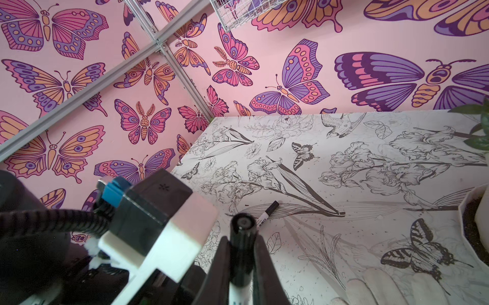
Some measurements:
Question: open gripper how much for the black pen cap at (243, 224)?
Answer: 1.1 cm.

